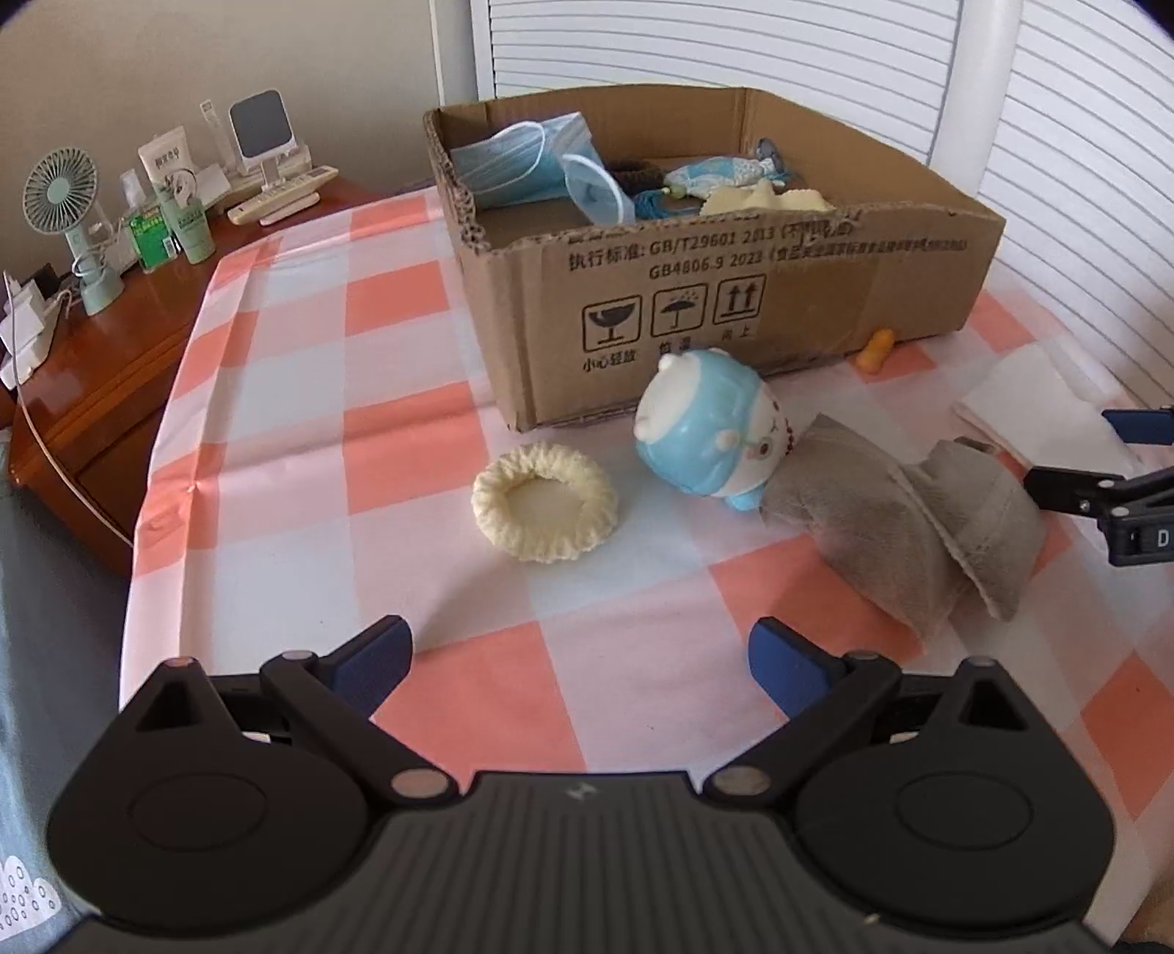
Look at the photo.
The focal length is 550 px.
Question: Suppose you stand behind the camera facing the same way. Which shoulder, left or right, is the cloth located at <915, 534> closer to?
Answer: right

Question: Does dragging the cloth located at <915, 534> rightward take it away from the middle of the image?
Answer: yes

